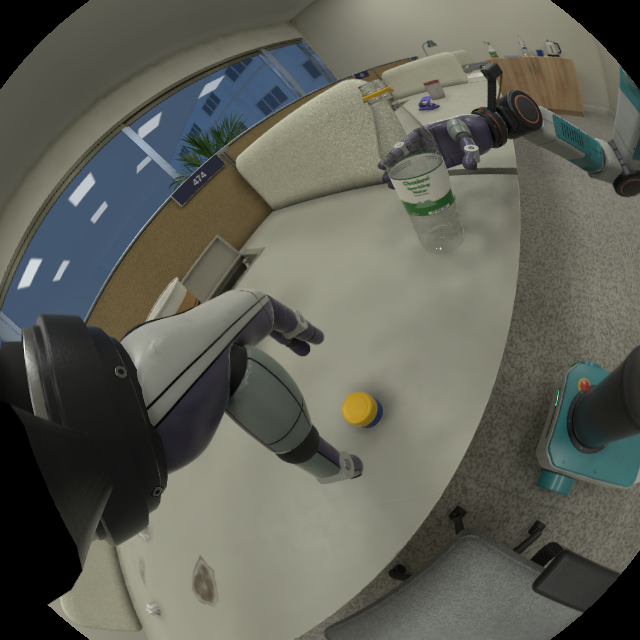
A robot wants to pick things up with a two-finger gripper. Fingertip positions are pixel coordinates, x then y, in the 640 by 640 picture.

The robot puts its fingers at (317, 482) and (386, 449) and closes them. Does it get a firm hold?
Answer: No

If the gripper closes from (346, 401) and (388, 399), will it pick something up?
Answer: Yes

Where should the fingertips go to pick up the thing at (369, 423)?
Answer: [[352, 435], [378, 388]]

